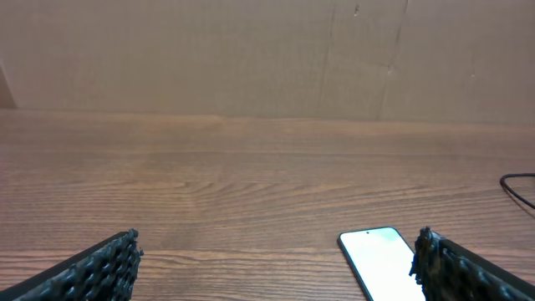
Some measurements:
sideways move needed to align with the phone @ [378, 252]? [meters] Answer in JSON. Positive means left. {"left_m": -0.122}
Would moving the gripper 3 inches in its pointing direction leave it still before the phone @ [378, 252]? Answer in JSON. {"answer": true}
